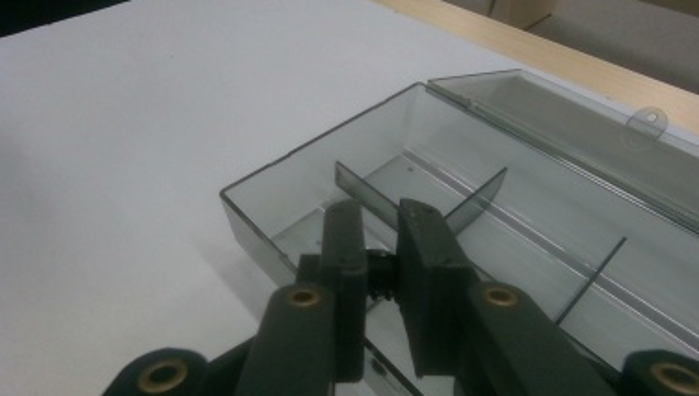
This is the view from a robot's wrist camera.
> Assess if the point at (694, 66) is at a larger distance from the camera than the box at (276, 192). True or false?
true
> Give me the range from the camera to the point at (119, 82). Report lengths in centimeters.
About 30.0cm from the camera.
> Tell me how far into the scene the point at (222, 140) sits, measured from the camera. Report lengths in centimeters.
Around 25.4cm.
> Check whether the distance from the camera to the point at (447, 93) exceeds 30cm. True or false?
false
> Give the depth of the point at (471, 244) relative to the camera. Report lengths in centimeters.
I'd estimate 19.9cm.
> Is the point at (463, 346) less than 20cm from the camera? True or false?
true
